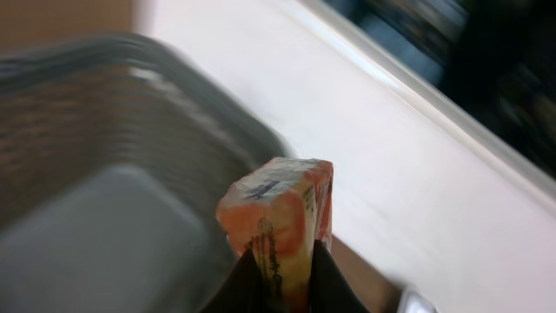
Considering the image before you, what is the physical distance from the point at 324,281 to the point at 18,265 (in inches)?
18.38

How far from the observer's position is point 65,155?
389mm

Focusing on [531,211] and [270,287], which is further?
[531,211]

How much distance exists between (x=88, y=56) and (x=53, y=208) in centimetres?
23.3

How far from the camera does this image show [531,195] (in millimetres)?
423

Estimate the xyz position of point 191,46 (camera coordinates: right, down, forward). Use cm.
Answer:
(-18.0, -22.3, 56.9)

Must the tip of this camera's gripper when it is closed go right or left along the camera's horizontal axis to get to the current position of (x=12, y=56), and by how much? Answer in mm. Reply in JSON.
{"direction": "left", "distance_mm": 259}

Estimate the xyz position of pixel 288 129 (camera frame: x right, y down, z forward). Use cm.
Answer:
(1.7, -5.6, 56.5)

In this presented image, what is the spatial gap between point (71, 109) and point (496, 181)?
2.016 ft

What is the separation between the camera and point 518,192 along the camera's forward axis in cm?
42.9

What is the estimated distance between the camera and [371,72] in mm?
439

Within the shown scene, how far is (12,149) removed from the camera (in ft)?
1.047

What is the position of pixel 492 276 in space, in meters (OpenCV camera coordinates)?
(0.401, 0.227, 0.529)

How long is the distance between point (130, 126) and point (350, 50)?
0.367 metres

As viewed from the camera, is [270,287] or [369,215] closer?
[270,287]

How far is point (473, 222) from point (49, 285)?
2.138ft

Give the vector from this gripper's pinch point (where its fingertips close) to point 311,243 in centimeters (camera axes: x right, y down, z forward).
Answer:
(1.0, -1.0, -1.6)

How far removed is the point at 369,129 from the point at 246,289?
1.505ft

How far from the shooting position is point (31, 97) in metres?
0.303

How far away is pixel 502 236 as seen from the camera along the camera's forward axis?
0.476m

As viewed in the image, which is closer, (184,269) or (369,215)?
(184,269)

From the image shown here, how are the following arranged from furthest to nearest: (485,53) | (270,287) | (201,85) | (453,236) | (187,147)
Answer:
(453,236), (485,53), (187,147), (201,85), (270,287)

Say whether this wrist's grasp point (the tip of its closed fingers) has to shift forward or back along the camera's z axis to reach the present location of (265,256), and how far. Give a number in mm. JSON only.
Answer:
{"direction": "back", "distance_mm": 23}

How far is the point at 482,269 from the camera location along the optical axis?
529mm

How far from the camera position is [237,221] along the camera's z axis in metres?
0.076

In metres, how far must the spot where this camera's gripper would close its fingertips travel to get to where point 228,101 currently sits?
0.307

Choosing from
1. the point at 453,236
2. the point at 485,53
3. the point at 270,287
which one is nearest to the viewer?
the point at 270,287
